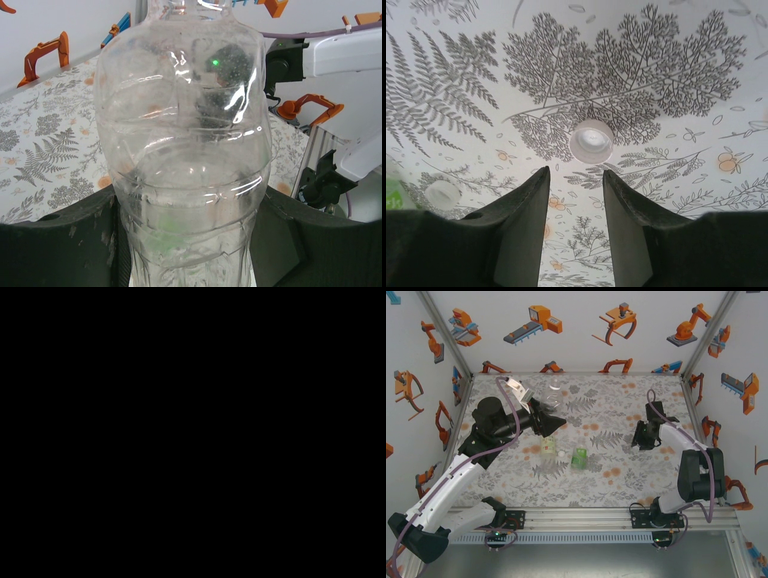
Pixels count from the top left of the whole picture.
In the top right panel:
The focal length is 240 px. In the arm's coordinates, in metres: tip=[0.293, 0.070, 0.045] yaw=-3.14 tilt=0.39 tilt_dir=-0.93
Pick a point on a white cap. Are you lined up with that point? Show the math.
White cap: pixel (592, 141)
Going straight down, the gripper lands at: (586, 145)
Error right in the image ≈ 0.003 m
Error up in the image ≈ 0.003 m
Image right, in the arm's axes = (cos(yaw), sin(yaw)) = (cos(-3.14), sin(-3.14)) = (-1.000, -0.002)
Image up, in the arm's axes = (-sin(yaw), cos(yaw)) = (0.002, -1.000)
Move = error right * image right + error up * image up = 0.003 * (-1.000, -0.002) + 0.003 * (0.002, -1.000) = (-0.003, -0.003) m
Goal = tip + move = (0.293, 0.070) + (-0.003, -0.003) = (0.290, 0.067) m
Length of the move = sqrt((-0.003)^2 + (-0.003)^2) = 0.004 m
Lined up (within 0.02 m)? 0.004 < 0.02, so yes
